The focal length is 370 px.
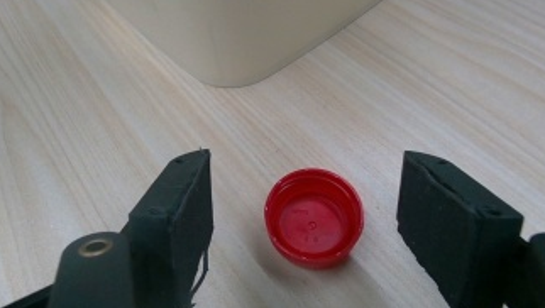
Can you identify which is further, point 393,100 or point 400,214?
point 393,100

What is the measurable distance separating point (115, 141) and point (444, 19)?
172mm

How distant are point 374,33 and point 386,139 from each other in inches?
2.62

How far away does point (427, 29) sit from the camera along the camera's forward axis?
0.611 ft

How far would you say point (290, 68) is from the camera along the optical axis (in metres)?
0.175

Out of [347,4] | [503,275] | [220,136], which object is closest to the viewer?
[503,275]

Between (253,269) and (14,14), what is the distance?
0.667ft

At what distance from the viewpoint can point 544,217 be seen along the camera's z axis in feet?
0.424

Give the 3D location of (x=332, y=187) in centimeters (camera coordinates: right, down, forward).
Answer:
(2.1, 1.2, 13.0)

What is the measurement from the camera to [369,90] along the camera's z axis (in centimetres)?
16.5

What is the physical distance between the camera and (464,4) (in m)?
0.196

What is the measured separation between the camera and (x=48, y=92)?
0.174 m

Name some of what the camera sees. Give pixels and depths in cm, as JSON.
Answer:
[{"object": "small red bottle cap", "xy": [313, 219], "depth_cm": 12.9}]

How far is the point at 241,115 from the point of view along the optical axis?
160 millimetres

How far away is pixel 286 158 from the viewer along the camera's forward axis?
14.8cm

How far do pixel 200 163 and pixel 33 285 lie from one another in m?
0.083

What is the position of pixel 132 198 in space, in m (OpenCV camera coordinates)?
(-0.053, 0.017, 0.141)

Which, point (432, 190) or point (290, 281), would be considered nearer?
point (432, 190)
